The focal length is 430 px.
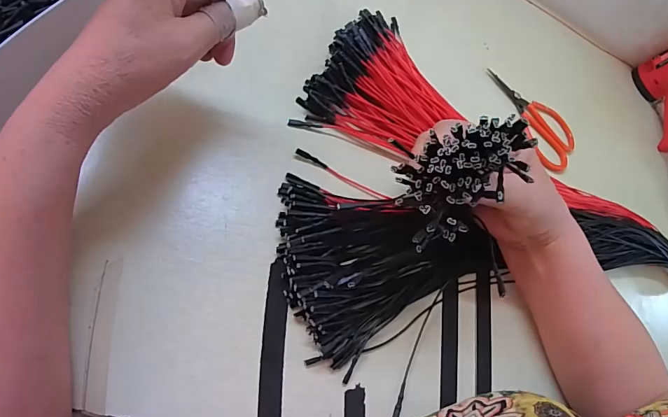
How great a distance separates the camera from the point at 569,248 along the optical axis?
0.912 feet

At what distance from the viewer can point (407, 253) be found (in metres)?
0.294

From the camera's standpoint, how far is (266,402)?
236mm

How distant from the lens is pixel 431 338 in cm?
29.1

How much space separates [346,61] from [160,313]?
0.222m

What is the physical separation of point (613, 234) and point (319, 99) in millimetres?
313

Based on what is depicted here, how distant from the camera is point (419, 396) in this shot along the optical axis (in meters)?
0.267

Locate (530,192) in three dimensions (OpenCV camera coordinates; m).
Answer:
(0.121, -0.012, 0.250)

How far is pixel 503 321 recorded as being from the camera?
318mm

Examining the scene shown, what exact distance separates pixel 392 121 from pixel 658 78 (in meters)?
0.582

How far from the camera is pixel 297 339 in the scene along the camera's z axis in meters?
0.257

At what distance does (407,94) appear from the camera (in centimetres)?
33.7

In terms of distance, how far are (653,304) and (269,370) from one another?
1.533 feet

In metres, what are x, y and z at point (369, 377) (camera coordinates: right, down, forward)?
(0.021, 0.109, 0.264)

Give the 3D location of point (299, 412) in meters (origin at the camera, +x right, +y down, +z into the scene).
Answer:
(-0.025, 0.121, 0.240)

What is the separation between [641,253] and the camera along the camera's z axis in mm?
386
